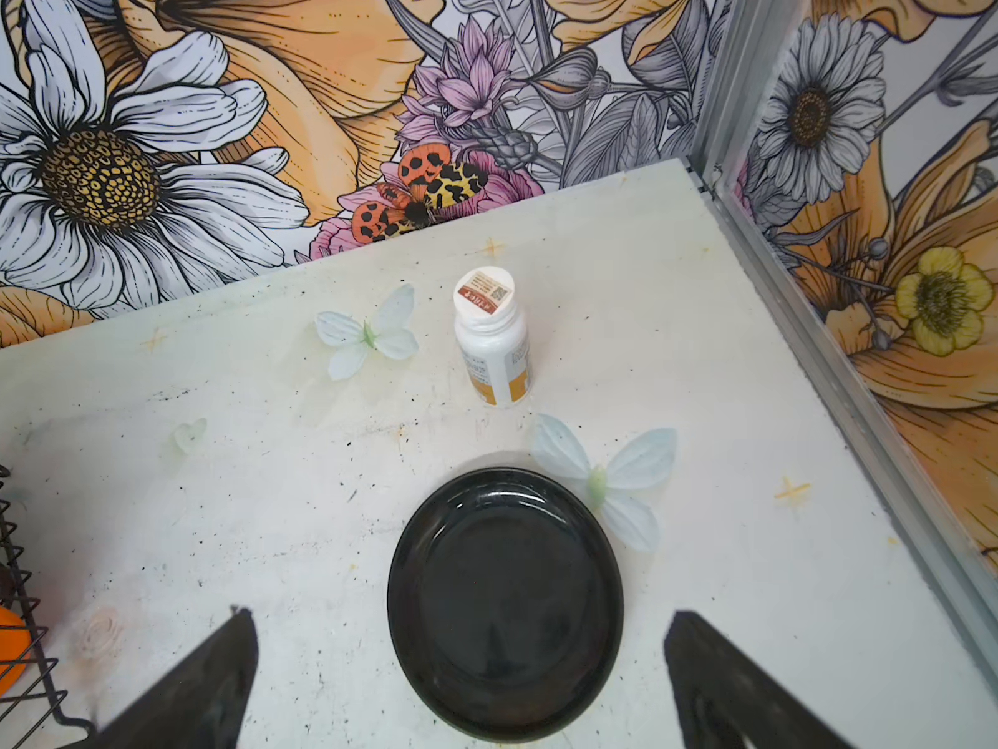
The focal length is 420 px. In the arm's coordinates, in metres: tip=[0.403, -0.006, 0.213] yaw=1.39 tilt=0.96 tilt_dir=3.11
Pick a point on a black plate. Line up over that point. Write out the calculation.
Black plate: pixel (504, 591)
Where the gripper would land: (521, 631)
Error right in the picture: about -0.009 m
Error up in the picture: about 0.022 m
Picture right, in the arm's axes = (cos(yaw), sin(yaw)) = (cos(1.39), sin(1.39)) = (0.180, 0.984)
Picture up, in the arm's axes = (-sin(yaw), cos(yaw)) = (-0.984, 0.180)
Move = error right * picture right + error up * picture up = -0.009 * (0.180, 0.984) + 0.022 * (-0.984, 0.180) = (-0.023, -0.005) m
Goal = tip + move = (0.403, -0.006) + (-0.023, -0.005) = (0.380, -0.011) m
Length of the move = sqrt((-0.023)^2 + (-0.005)^2) = 0.024 m
Lined up before moving (within 0.02 m)? 0.024 >= 0.02, so no
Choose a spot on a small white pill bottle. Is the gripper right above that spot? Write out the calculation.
Small white pill bottle: pixel (488, 326)
Where the gripper would land: (521, 631)
Error right in the picture: about -0.002 m
Error up in the picture: about 0.157 m
Picture right, in the arm's axes = (cos(yaw), sin(yaw)) = (cos(1.39), sin(1.39)) = (0.180, 0.984)
Picture up, in the arm's axes = (-sin(yaw), cos(yaw)) = (-0.984, 0.180)
Move = error right * picture right + error up * picture up = -0.002 * (0.180, 0.984) + 0.157 * (-0.984, 0.180) = (-0.155, 0.026) m
Goal = tip + move = (0.403, -0.006) + (-0.155, 0.026) = (0.248, 0.020) m
Length of the move = sqrt((-0.155)^2 + 0.026^2) = 0.157 m
Lined up (within 0.02 m)? 0.157 >= 0.02, so no
